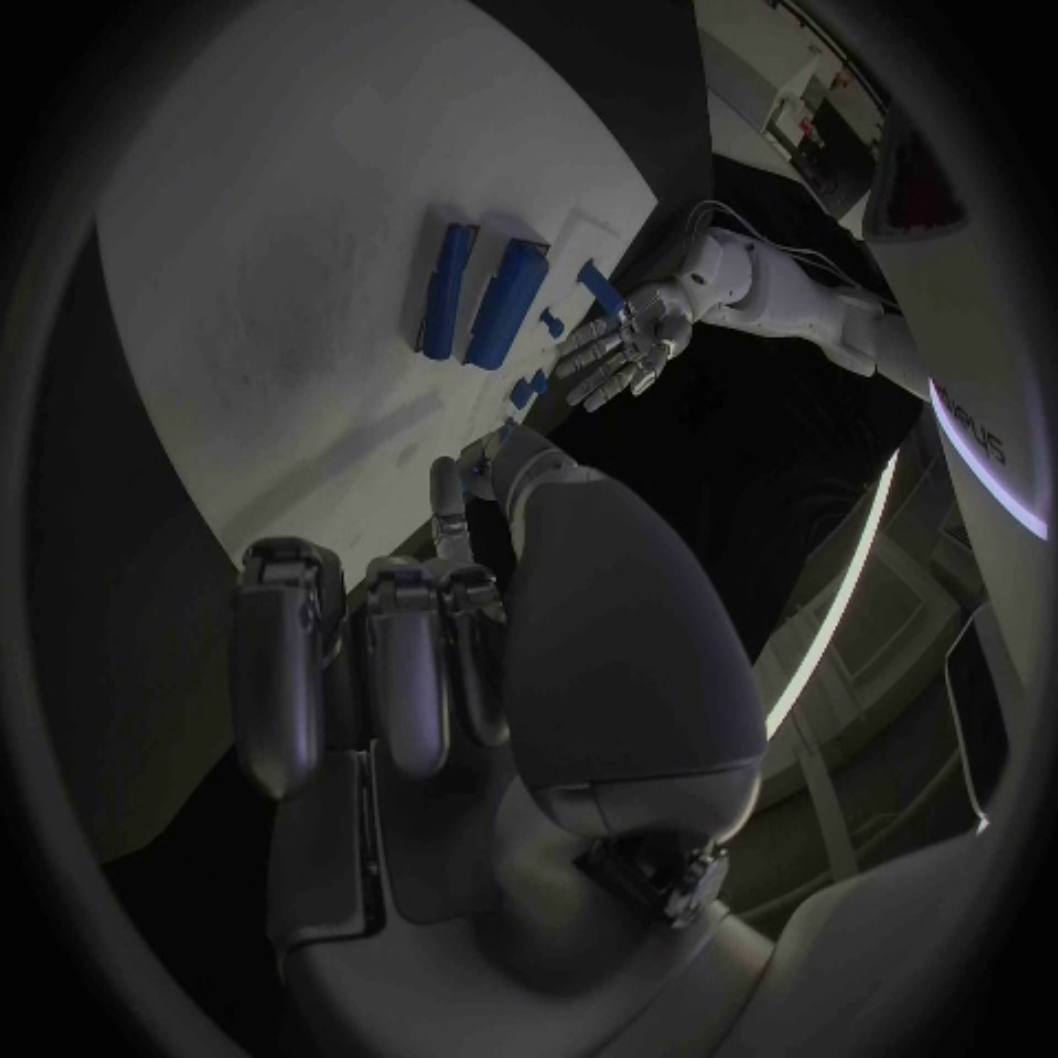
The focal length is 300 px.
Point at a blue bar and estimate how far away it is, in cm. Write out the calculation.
Pixel: (441, 298)
Edge pixels: (432, 357), (458, 225)
Span in the image = sqrt((458 - 432)**2 + (357 - 225)**2) = 135 px
Real span ~ 5.5 cm
Depth = focal length * real span / span in the image = 300 * 5.5 / 135 = 12.2 cm
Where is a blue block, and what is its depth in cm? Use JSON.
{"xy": [523, 265], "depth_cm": 13.2}
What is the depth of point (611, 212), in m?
0.214
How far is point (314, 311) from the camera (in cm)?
9.4
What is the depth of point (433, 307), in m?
0.126
